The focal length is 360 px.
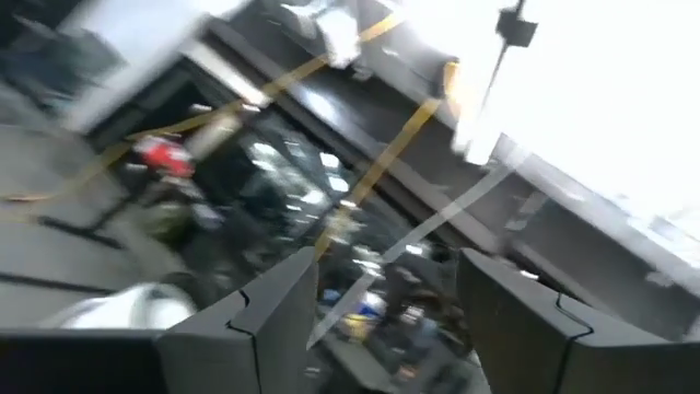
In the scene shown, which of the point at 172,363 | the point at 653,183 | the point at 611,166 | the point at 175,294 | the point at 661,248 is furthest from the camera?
the point at 661,248

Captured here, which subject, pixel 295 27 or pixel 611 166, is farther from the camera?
pixel 295 27

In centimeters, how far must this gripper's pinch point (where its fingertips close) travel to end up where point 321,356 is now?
119.4

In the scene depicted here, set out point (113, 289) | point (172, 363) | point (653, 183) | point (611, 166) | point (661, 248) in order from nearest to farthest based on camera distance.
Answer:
point (172, 363), point (653, 183), point (611, 166), point (113, 289), point (661, 248)

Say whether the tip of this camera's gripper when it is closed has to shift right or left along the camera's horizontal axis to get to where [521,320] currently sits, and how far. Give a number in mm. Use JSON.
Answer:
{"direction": "right", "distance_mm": 24}

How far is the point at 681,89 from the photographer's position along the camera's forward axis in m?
1.532

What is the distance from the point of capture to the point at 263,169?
369.9cm

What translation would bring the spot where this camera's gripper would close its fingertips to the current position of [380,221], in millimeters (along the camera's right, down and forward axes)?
(255, 191, 3412)

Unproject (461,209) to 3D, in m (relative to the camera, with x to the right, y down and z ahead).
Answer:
(1.055, 0.090, 3.467)

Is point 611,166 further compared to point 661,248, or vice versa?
point 661,248

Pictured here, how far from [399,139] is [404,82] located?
1.886 ft

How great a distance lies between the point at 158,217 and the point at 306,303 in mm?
3817

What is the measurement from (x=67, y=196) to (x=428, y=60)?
3345mm

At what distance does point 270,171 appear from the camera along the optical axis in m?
3.691

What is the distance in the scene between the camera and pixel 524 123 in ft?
8.212

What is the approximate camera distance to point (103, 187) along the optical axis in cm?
339.6

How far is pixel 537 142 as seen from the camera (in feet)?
8.572

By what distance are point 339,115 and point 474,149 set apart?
1830 millimetres

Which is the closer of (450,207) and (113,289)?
(113,289)

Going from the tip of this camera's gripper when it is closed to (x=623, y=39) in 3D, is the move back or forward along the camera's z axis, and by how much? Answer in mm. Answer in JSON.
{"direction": "forward", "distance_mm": 1415}

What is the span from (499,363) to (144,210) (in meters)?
3.877

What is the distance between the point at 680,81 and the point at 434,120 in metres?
2.343

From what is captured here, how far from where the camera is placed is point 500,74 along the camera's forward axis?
1.760 m

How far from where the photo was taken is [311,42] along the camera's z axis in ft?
12.369

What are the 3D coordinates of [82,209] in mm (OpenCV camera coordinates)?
(-2343, 80, 3032)

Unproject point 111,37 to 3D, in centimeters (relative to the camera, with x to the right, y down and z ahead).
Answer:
(-240.5, -161.4, 347.4)

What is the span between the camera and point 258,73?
3920 mm
